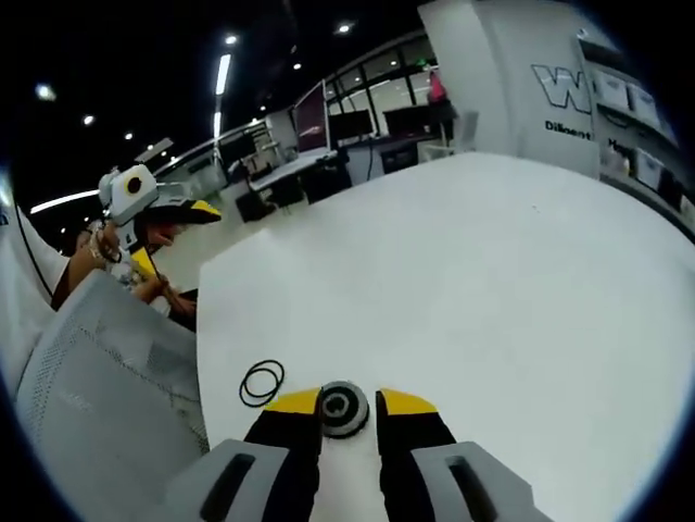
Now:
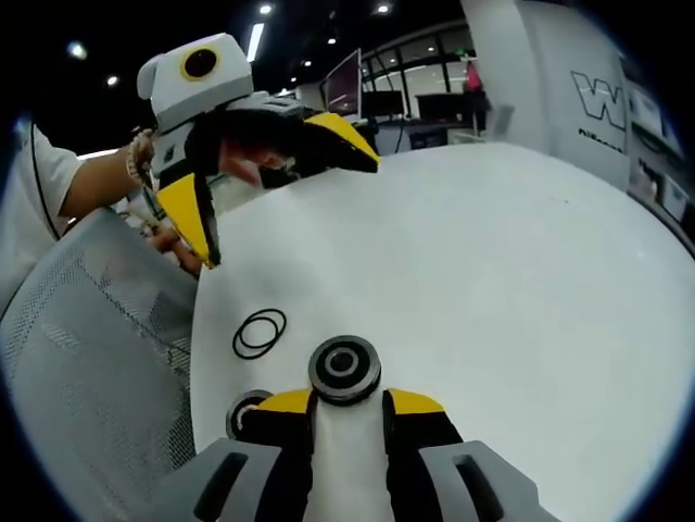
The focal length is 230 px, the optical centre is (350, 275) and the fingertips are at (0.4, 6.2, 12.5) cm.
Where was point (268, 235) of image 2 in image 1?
[255, 282]
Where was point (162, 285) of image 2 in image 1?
[161, 340]
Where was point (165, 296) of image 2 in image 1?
[166, 349]
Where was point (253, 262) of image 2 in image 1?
[244, 307]
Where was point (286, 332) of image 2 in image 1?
[285, 380]
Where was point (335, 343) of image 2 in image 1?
[328, 388]
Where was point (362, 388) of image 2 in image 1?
[355, 425]
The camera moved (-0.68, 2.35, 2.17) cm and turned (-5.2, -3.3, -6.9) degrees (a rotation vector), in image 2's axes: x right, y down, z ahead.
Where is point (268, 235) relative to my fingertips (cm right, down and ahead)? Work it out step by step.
Same point in image 1: (255, 282)
Lens distortion: too large to triangulate
Depth by eye ≈ 31.8 cm
Right of the camera ≈ -11.9 cm
Down from the camera ≈ -5.9 cm
Offset = (right, down, depth) - fingertips = (-11.9, -5.9, 31.8) - (0.4, 6.2, 12.5) = (-12.3, -12.1, 19.3) cm
If I closed now, would that point be between the fingertips? no
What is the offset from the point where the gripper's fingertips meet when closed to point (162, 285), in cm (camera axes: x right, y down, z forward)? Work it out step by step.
Same point in image 1: (161, 340)
Lens distortion: too large to triangulate
Depth by eye ≈ 21.4 cm
Right of the camera ≈ -23.3 cm
Down from the camera ≈ 1.2 cm
Offset = (right, down, depth) - fingertips = (-23.3, 1.2, 21.4) - (0.4, 6.2, 12.5) = (-23.7, -5.0, 8.9) cm
If I closed now, would that point be between the fingertips? no
